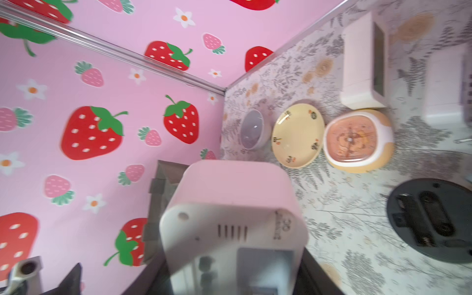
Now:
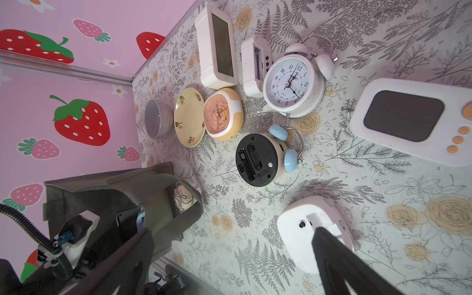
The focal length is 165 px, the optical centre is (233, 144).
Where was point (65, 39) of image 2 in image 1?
[190, 50]
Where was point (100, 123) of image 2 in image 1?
[193, 124]
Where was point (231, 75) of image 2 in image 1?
[383, 95]
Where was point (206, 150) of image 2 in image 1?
[312, 176]
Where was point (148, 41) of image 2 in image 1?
[255, 55]
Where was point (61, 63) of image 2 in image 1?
[179, 70]
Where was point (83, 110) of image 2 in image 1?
[184, 110]
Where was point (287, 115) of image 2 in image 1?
out of view
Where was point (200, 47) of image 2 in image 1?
[349, 59]
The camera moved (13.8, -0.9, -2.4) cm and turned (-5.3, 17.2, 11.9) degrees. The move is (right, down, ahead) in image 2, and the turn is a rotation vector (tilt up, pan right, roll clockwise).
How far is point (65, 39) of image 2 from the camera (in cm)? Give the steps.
Match in image 1: (190, 50)
Lens distortion: small, but non-square pixels can throw off triangulation
Depth ~ 52.6 cm
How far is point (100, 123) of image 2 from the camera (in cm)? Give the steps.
Match in image 1: (193, 124)
Lens distortion: small
Corrected for the turn = (193, 124) rotated by (5.3, -17.2, -11.9) degrees = (128, 120)
Shift in x = 128 - 100 = 28 px
Pixels from centre = 128 - 233 = -105 px
Depth = (focal length * move right - pixels from centre * move ahead) / shift = (165 * 13.8 - (-105) * (-2.4)) / 28 = (2277 - 252) / 28 = 2025 / 28 = 72.3 cm
